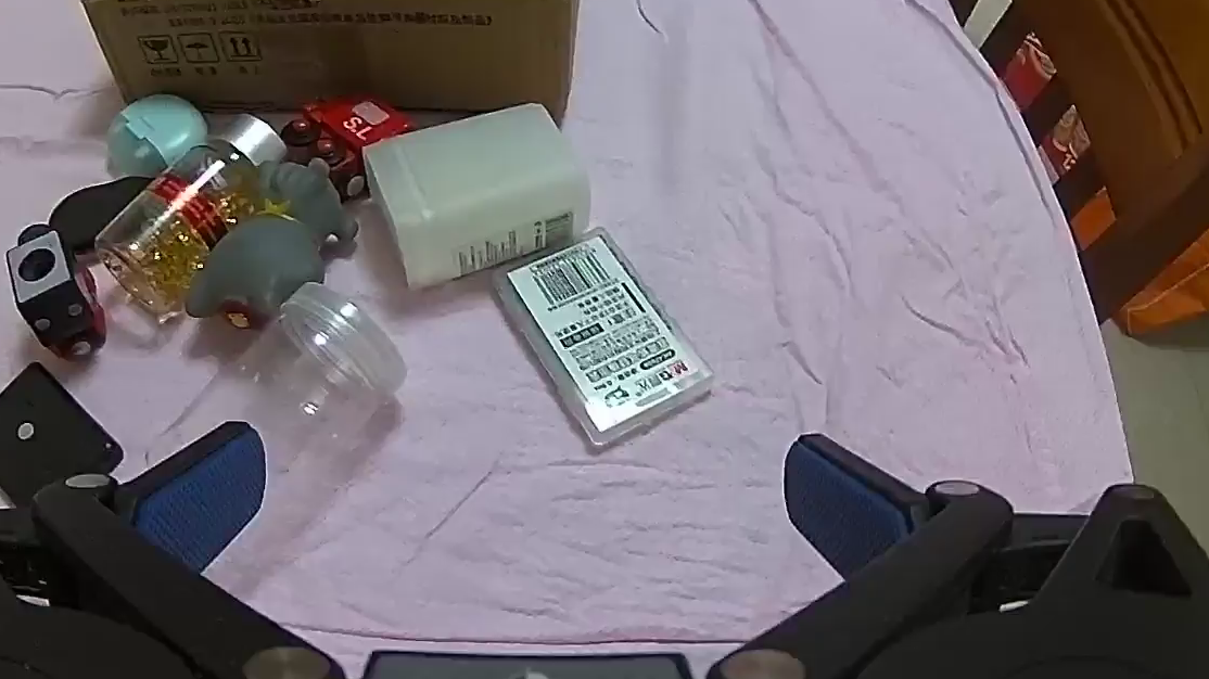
Since the open cardboard box @ (339, 48) won't move, the pink cloth @ (827, 178) must go to the left in the image to meet it.
To reach the open cardboard box @ (339, 48), the labelled flat case @ (605, 335) would have to move horizontally in the image, toward the left.
Horizontal move in the image needed to bring the white container @ (485, 194) to the pink cloth @ (827, 178): right.
